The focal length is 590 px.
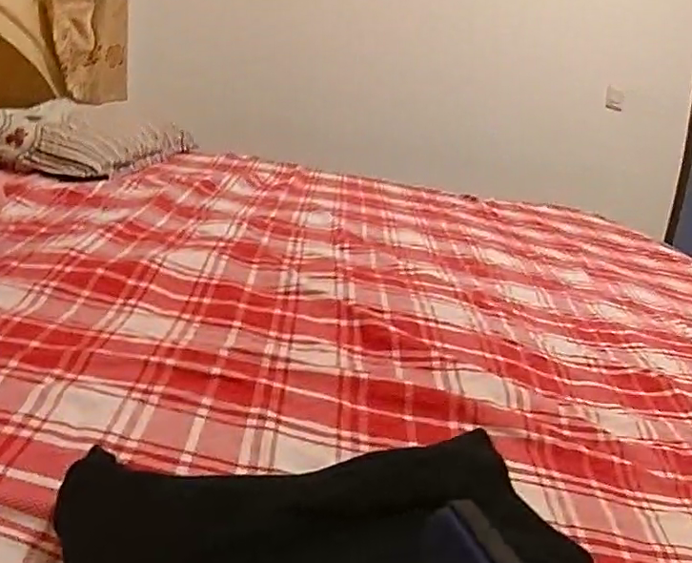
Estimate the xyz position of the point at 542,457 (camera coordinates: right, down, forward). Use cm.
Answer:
(16.8, 13.6, 44.7)

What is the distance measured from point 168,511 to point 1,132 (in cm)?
101.1

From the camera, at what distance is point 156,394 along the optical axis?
409 millimetres

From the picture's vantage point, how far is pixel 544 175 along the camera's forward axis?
2.37 metres

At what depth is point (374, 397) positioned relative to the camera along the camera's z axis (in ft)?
1.57

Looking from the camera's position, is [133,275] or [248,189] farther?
[248,189]

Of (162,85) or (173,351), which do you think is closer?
(173,351)

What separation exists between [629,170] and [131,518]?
2622mm

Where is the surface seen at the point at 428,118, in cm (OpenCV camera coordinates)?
(35.2, -64.3, 227.2)

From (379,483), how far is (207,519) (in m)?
0.10

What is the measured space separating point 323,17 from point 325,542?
7.147ft

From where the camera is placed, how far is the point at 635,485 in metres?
0.44

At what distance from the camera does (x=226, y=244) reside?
753 millimetres

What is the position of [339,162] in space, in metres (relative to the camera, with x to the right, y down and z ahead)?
(-0.012, -0.470, 2.307)

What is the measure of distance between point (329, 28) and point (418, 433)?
6.648 ft

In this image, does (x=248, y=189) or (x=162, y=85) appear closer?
(x=248, y=189)

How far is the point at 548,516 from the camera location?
14.75 inches

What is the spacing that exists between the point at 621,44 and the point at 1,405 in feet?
8.66

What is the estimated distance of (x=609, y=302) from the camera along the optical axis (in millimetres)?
893

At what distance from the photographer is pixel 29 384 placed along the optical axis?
0.38 m

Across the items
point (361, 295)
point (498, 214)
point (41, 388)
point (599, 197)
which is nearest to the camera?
point (41, 388)

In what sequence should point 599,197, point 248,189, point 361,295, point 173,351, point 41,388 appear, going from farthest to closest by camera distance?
point 599,197, point 248,189, point 361,295, point 173,351, point 41,388

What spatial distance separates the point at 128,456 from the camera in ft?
1.11
